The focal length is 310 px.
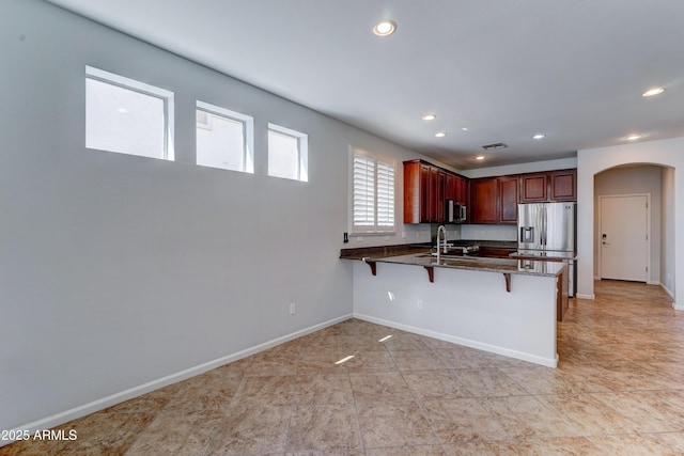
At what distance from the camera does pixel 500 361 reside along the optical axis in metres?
3.06

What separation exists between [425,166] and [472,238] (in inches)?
119

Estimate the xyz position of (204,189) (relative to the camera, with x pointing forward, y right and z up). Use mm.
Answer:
(2801, -1249, 350)

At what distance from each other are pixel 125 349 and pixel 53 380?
16.1 inches

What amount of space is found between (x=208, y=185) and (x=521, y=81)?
3133 millimetres

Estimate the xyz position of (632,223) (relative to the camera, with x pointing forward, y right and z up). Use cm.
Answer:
(701, 661, 10)

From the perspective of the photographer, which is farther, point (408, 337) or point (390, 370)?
point (408, 337)

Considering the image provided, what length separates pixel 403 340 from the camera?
11.9ft

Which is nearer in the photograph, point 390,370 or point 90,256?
point 90,256

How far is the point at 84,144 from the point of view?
84.8 inches

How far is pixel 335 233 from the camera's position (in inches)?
162

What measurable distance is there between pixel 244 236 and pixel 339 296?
1.72 m

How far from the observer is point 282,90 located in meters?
3.24

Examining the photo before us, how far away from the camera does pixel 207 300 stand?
283cm

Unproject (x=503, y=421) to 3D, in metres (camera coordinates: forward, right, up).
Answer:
(2.10, 1.10, -1.32)

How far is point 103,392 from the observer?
2223mm

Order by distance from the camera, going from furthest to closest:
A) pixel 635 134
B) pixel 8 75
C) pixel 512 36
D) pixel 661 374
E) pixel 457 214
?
pixel 457 214 → pixel 635 134 → pixel 661 374 → pixel 512 36 → pixel 8 75

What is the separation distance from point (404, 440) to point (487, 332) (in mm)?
1867

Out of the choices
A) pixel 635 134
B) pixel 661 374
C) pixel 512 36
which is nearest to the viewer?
pixel 512 36

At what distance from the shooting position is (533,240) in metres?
6.00

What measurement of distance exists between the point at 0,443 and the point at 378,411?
7.65ft

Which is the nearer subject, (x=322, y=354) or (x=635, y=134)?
(x=322, y=354)

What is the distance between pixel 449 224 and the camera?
7.17 metres
